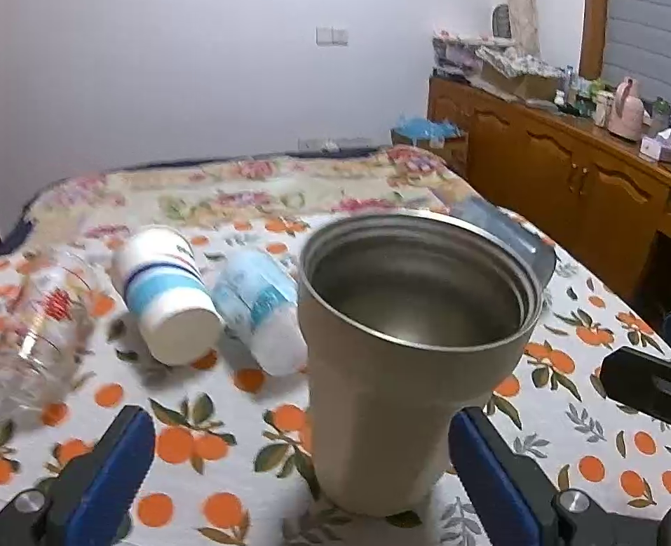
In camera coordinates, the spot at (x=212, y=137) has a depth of 207.2 cm.
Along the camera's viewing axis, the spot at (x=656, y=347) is 32.5 cm out.
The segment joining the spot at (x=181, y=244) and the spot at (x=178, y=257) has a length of 2.2 cm.
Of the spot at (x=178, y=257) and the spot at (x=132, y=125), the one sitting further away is the spot at (x=132, y=125).
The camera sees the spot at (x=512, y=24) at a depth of 185.4 cm.
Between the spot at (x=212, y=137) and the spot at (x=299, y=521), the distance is 213.9 cm.
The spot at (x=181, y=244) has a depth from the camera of 30.7 cm.
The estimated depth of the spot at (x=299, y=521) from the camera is 19.3 cm.
